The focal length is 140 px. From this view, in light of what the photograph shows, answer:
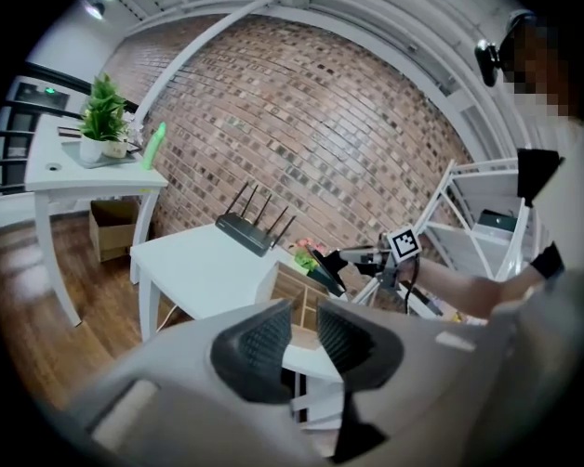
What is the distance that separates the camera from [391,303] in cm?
86.0

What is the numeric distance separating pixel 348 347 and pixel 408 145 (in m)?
1.094

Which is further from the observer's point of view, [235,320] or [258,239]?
[258,239]

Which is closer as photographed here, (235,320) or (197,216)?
(235,320)

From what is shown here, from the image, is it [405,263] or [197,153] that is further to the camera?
[197,153]

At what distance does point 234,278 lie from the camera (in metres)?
0.379

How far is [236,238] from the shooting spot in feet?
1.790

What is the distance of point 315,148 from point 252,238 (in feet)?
1.899

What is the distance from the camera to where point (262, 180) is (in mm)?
738

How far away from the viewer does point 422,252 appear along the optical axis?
2.510 feet

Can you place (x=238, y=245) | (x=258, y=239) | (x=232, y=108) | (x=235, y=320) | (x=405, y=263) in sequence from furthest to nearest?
(x=232, y=108), (x=258, y=239), (x=238, y=245), (x=405, y=263), (x=235, y=320)

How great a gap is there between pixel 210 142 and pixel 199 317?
3.009ft

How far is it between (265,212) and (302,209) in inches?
8.20

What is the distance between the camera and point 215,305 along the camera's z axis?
0.266m

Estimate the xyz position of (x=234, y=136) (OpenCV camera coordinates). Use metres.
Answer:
(-0.336, -0.568, 0.686)

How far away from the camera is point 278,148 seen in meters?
0.696

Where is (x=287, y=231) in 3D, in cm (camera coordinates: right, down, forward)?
(-2.4, -1.1, 78.9)

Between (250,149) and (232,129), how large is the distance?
0.186m

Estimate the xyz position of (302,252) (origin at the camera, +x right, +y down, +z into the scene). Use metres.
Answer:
(0.043, 0.079, 0.557)

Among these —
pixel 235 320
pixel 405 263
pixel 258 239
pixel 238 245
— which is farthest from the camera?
pixel 258 239

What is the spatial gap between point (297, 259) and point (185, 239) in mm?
401

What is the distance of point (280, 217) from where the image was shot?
772mm

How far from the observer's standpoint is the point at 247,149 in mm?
703
